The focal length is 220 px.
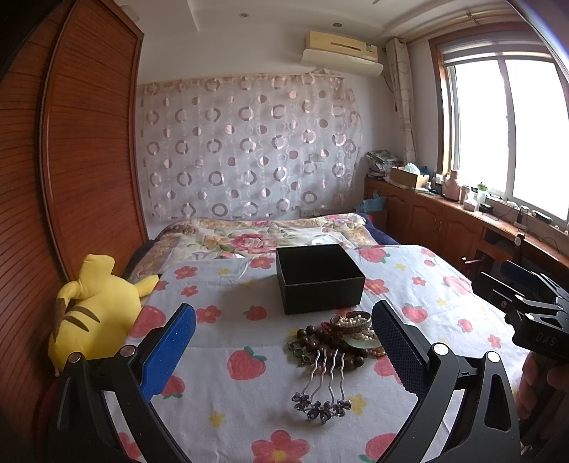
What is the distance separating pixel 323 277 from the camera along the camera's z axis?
0.42m

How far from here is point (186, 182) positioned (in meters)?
1.97

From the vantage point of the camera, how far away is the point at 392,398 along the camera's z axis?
0.18 m

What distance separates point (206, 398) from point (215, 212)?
2104mm

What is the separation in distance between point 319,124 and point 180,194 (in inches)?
61.82

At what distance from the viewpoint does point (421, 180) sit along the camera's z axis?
158.4 centimetres

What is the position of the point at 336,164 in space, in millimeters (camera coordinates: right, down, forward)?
(547, -817, 2146)

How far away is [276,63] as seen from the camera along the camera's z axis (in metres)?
1.64

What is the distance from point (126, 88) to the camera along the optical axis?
2.415ft

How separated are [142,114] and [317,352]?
2.42 m

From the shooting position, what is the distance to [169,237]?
1.21 meters

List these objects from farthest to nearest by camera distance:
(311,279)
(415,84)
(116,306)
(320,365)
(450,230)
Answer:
1. (415,84)
2. (450,230)
3. (116,306)
4. (311,279)
5. (320,365)

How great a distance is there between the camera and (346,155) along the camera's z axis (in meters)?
2.12

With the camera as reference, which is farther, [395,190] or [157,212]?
[157,212]

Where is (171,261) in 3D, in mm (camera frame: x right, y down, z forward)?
(-525, 89, 930)

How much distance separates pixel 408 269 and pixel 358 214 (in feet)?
3.84

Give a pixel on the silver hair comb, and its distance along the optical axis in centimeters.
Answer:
(320, 409), 17.3 centimeters

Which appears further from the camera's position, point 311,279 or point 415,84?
point 415,84

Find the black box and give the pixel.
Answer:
(320, 280)
